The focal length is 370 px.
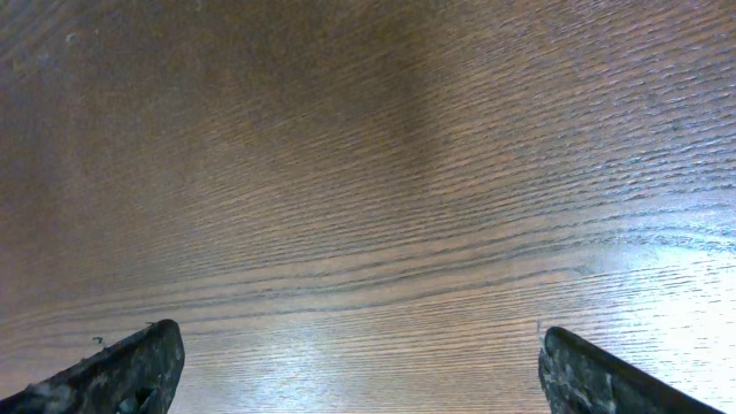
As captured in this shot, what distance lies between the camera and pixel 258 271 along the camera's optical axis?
0.196 meters

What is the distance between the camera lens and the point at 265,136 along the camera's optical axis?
169 millimetres

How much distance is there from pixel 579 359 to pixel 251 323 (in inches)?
6.87

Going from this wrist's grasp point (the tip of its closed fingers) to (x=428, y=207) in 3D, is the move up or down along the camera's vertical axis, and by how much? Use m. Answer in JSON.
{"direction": "up", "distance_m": 0.034}

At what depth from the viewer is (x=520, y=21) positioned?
0.125 m

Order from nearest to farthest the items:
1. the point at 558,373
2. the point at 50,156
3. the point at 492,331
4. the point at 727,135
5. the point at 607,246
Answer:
the point at 558,373 → the point at 727,135 → the point at 607,246 → the point at 492,331 → the point at 50,156

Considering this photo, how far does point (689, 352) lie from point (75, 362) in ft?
1.244

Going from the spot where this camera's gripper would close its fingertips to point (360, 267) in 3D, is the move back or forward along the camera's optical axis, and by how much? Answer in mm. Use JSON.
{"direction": "forward", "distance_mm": 81}

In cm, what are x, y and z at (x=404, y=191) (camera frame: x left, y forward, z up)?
(-1.7, 15.7, 0.6)

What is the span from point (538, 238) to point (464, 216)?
30 mm

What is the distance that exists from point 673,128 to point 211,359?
25.6cm

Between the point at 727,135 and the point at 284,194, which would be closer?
the point at 727,135

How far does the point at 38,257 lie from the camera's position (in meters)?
0.254

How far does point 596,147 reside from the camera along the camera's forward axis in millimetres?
130

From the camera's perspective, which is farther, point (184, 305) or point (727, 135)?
point (184, 305)

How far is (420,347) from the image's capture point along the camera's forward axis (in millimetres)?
180

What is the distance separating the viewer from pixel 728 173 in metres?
0.121

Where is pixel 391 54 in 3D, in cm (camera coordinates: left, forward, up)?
(-1.0, 14.1, 5.7)

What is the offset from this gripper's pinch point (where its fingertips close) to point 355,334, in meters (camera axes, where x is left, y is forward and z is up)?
(0.004, 0.095, -0.030)

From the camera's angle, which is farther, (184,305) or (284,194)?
(184,305)

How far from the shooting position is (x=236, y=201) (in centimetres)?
18.6

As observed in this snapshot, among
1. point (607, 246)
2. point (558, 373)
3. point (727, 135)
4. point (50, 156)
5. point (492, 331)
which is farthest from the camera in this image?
point (50, 156)

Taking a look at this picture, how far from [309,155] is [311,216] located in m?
0.029

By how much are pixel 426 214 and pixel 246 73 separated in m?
0.099

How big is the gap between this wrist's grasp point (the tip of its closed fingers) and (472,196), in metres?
0.079

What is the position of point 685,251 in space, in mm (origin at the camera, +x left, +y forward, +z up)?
(-114, 132, -16)

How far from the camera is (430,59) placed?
137 mm
